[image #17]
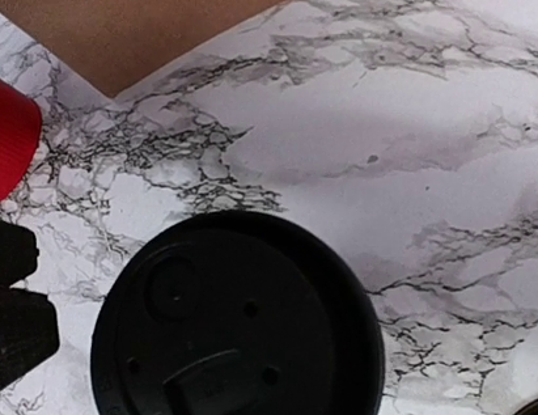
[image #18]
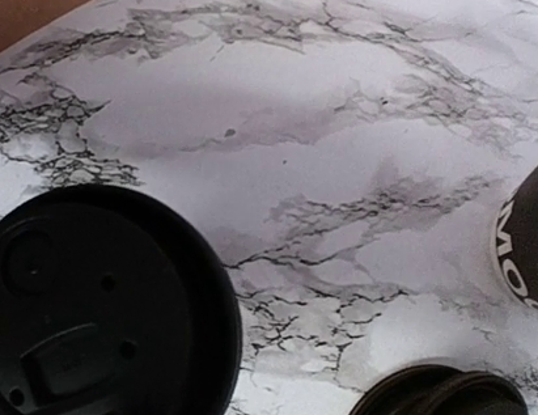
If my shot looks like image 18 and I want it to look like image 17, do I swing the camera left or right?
Left
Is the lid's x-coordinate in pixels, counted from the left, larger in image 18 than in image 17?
No
